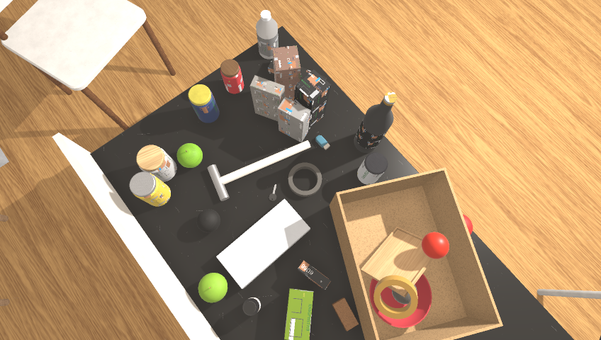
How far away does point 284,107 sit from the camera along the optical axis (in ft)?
3.358

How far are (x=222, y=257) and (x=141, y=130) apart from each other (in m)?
0.484

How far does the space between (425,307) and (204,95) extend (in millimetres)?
847

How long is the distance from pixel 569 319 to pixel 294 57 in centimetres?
172.5

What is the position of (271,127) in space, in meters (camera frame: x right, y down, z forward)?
(-0.091, -0.134, 1.178)

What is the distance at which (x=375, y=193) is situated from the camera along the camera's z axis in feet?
3.527

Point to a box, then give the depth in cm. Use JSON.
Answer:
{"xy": [312, 95], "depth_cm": 99.9}

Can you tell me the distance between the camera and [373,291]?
1023mm

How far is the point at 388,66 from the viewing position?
203.0 cm

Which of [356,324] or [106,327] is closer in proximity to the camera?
[356,324]

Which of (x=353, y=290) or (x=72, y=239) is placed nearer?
(x=353, y=290)

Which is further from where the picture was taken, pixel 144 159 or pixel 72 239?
pixel 72 239

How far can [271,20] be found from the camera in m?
1.107

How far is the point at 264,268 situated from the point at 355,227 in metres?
0.289

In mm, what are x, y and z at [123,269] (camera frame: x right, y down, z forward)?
(-807, 454, 1689)

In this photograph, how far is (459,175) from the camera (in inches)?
73.43

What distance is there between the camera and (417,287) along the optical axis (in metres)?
1.035

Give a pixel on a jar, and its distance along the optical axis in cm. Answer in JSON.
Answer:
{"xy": [149, 188], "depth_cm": 97.2}

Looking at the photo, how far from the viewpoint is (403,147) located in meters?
1.898
